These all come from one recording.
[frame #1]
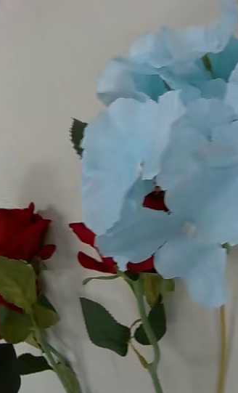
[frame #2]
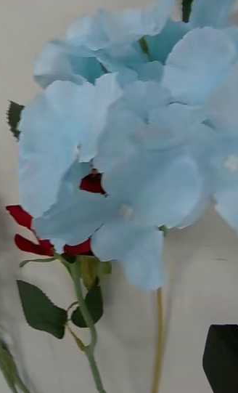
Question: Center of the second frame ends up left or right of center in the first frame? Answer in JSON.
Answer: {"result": "right"}

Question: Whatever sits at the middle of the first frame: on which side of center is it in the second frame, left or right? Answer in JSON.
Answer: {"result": "left"}

